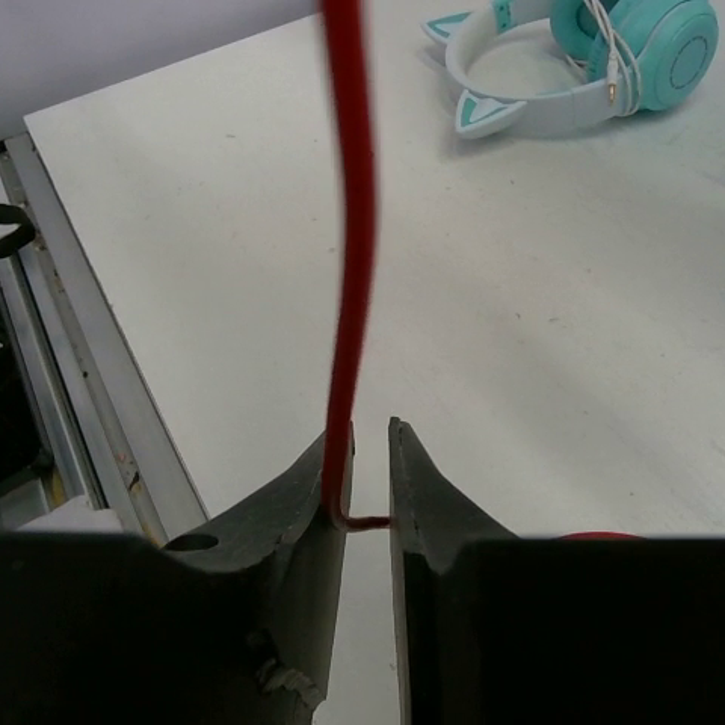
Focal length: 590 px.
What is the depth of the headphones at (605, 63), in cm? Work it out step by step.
True span ≈ 18.2 cm
Edge pixels: (447, 70), (710, 60)
Span in the image = sqrt((710 - 447)^2 + (70 - 60)^2) = 263 px
Depth = focal length * true span / span in the image = 590 * 18.2 / 263 = 40.8 cm
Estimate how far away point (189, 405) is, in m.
0.307
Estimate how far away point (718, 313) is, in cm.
31.4
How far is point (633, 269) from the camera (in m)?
0.339
